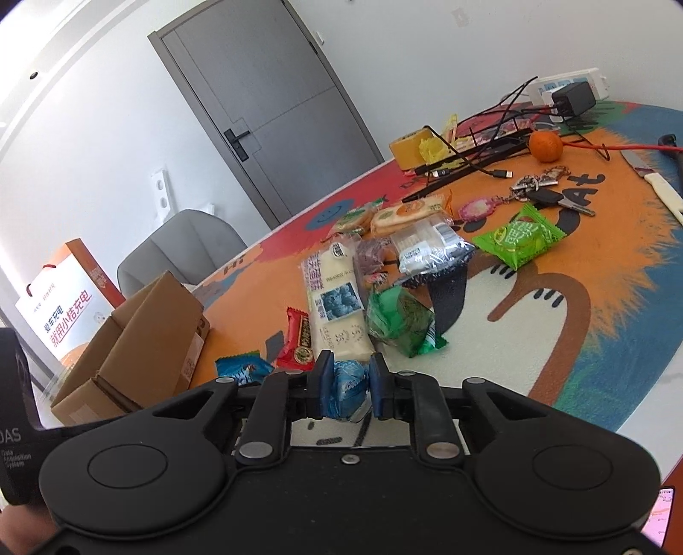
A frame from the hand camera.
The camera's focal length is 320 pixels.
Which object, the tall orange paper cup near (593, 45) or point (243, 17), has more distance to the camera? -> not visible
